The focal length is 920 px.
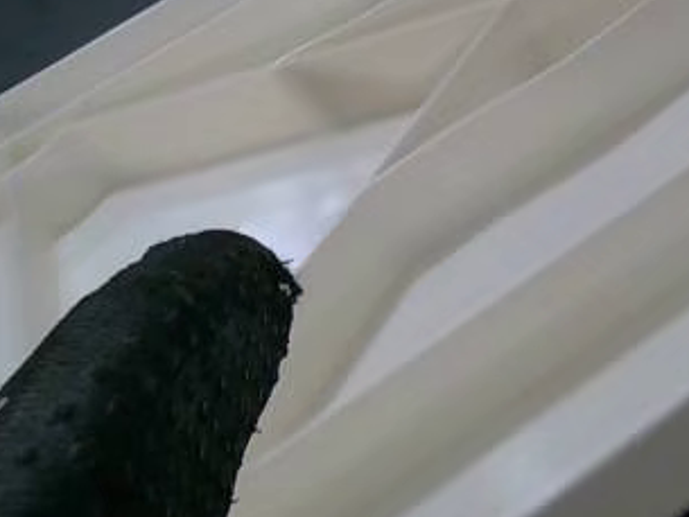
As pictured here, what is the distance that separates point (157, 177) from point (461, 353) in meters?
0.199

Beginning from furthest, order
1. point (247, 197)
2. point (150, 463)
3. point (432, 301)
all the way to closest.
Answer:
1. point (247, 197)
2. point (432, 301)
3. point (150, 463)

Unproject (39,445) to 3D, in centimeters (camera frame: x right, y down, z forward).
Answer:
(-2.0, 1.2, 6.7)

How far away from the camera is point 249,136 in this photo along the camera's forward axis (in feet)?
1.040

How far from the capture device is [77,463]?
67mm

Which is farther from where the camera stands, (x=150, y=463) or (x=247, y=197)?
(x=247, y=197)

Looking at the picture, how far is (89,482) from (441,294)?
0.506 feet

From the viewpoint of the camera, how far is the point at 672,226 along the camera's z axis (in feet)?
0.515

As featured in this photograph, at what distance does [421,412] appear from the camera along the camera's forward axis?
16.4 cm

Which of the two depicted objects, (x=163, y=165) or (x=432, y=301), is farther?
(x=163, y=165)

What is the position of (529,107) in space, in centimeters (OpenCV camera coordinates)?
(4.6, -3.8, 22.4)

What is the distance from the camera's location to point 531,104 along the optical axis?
22.4cm

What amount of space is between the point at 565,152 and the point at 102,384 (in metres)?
0.173

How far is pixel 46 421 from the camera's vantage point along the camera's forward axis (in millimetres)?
69

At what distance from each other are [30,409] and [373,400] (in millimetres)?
98

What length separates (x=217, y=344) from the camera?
8.7cm

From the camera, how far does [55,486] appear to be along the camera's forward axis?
6.5cm

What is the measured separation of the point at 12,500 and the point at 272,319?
0.039 metres

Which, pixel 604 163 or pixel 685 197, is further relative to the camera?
pixel 604 163

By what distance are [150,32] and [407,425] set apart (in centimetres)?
25.8

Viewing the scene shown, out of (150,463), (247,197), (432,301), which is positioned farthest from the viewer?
(247,197)

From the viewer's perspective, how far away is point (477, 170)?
8.89 inches

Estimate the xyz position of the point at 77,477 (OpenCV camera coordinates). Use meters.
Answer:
(-0.018, 0.015, 0.067)
